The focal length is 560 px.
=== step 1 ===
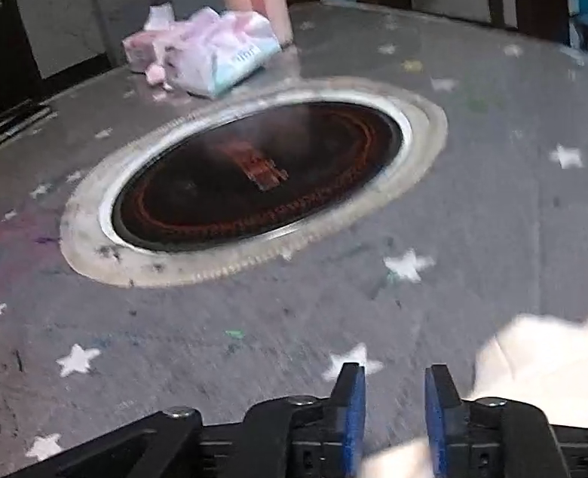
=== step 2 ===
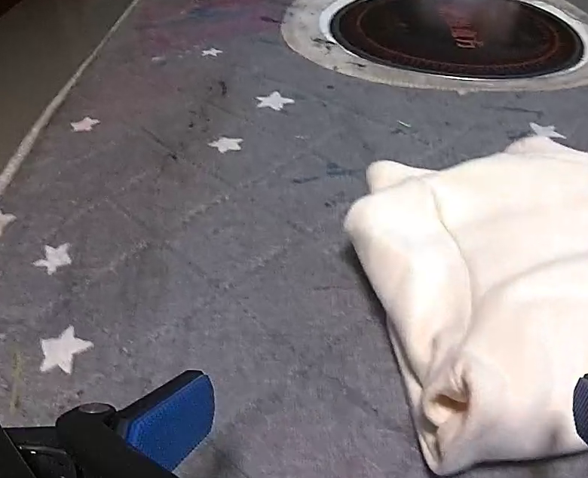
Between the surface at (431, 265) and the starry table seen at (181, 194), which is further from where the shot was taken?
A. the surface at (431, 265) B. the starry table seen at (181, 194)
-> B
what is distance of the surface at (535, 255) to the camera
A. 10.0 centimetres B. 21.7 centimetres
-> B
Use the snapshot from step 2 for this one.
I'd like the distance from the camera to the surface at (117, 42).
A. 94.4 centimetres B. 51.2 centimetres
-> B
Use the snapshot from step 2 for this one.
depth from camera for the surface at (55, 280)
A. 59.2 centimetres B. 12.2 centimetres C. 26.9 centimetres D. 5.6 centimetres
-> C
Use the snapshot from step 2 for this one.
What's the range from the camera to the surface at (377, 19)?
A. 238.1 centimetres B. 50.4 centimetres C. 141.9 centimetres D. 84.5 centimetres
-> B
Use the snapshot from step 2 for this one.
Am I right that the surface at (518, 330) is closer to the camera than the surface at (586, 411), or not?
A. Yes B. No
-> B
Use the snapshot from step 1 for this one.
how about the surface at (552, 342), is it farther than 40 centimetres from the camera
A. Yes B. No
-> B
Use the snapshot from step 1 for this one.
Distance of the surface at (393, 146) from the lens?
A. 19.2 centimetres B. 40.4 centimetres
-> B
